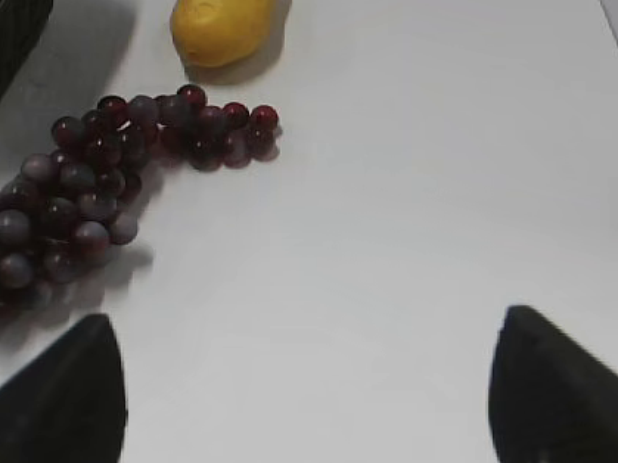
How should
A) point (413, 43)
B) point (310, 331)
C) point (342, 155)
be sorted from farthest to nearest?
point (413, 43), point (342, 155), point (310, 331)

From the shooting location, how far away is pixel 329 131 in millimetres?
486

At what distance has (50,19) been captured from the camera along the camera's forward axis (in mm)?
519

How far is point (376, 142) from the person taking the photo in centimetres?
48.4

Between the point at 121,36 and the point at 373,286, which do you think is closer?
the point at 373,286

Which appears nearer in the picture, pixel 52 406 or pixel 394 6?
pixel 52 406

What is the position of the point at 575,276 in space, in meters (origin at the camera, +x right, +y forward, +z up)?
(0.161, 0.436, -0.027)

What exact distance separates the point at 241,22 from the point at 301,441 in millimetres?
275

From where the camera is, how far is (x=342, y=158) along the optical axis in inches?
18.61

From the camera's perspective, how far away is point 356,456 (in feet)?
1.171

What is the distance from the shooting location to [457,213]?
45.5cm

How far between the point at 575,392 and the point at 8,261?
1.014 ft

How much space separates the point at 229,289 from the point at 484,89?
253 millimetres

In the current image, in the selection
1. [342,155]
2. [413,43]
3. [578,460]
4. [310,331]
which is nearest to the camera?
[578,460]

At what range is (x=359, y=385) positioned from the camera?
37.9cm

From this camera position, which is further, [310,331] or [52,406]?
[310,331]

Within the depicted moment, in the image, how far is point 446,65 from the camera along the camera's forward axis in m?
0.539

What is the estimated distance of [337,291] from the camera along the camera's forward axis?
1.349 feet

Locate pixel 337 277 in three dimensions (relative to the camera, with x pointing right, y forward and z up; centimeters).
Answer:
(1.6, 41.6, -2.7)

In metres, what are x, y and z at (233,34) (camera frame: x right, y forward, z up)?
(-0.050, 0.480, 0.131)

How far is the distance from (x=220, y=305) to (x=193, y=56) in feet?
0.594

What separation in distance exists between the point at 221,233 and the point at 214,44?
5.27 inches

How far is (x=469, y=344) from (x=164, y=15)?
1.069 feet
